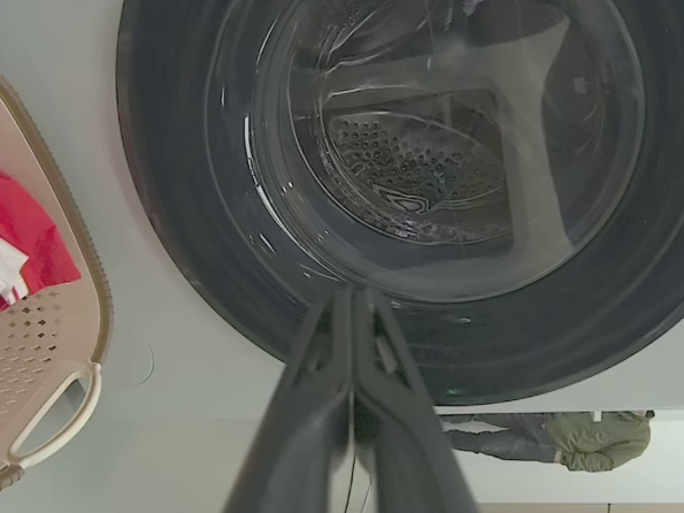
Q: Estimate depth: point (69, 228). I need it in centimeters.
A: 39.6 cm
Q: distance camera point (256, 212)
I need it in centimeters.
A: 40.4 cm
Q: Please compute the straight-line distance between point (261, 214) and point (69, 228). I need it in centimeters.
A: 13.1 cm
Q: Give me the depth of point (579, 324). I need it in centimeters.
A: 37.2 cm
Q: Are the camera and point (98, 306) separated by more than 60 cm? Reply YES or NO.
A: NO
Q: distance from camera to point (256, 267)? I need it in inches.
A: 16.2 in
